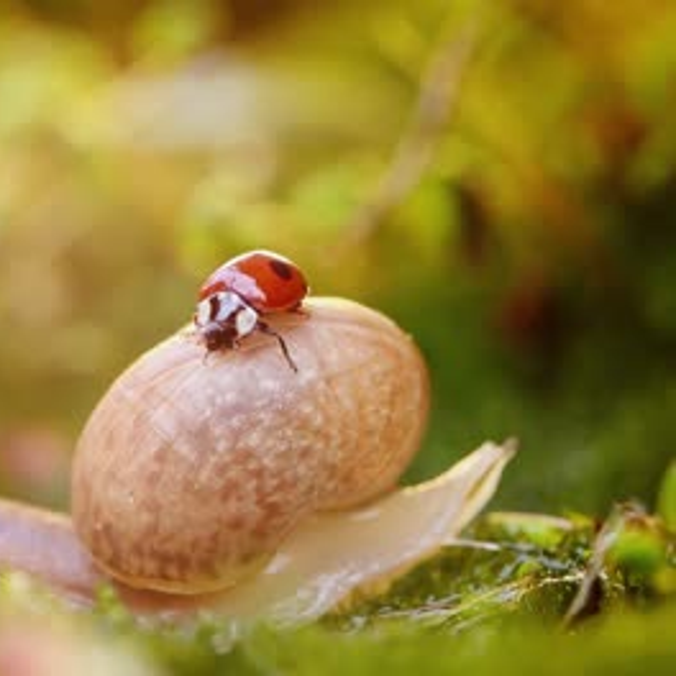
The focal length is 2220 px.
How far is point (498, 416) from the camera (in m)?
0.191
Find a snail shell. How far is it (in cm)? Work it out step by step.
Location: (244, 444)
Edge pixels: (78, 533), (418, 354)
Apparent size = √((418 - 78)² + (533 - 354)²) = 384 px
Actual size ≈ 2.2 cm
Distance = focal length × actual size / apparent size = 2220 × 2.2 / 384 = 12.7 cm
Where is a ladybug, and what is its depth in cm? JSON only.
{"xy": [247, 298], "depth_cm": 12.8}
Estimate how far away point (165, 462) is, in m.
0.126
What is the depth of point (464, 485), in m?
0.137
